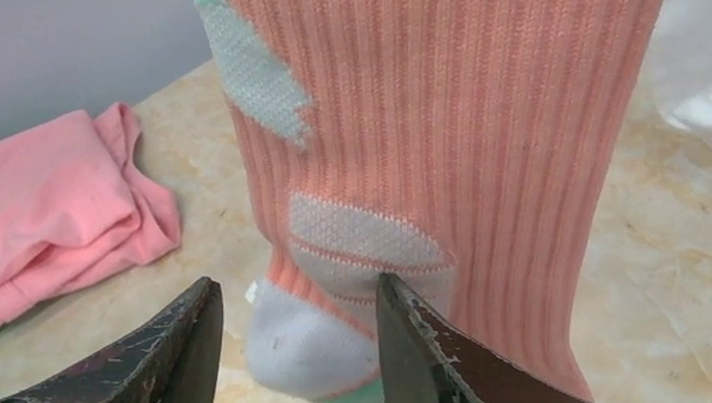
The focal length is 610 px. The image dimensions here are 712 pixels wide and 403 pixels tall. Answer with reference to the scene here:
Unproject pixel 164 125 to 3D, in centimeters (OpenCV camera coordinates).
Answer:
(-19.9, -7.9, 62.3)

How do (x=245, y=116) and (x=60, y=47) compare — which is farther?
(x=60, y=47)

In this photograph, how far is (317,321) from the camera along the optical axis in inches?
6.26

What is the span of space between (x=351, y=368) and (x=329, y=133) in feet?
0.22

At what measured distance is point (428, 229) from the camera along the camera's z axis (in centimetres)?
14.1

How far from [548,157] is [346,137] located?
0.144 ft

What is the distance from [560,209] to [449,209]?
0.03 meters

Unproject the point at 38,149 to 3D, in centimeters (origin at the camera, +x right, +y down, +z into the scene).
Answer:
(-30.0, -4.9, 55.6)

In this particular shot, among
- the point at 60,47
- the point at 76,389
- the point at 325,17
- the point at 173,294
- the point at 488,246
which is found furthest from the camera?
the point at 60,47

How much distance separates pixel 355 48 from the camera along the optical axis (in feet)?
0.39

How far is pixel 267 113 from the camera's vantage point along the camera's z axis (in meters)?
0.13

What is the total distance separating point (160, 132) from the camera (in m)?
0.62

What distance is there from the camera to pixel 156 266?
1.640 feet

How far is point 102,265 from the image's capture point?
48.4 centimetres

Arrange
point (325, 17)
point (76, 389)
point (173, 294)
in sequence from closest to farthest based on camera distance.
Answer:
1. point (76, 389)
2. point (325, 17)
3. point (173, 294)

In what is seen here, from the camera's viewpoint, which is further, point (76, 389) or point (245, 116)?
point (245, 116)

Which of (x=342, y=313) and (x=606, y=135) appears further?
(x=342, y=313)

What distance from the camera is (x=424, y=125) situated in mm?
129

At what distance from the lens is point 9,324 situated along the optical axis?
0.48 metres

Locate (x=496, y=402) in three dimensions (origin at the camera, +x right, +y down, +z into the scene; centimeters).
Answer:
(1.7, 2.5, 7.7)

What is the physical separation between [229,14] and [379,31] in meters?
0.03

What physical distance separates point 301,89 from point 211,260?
39.2 centimetres

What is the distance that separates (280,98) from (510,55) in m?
0.05
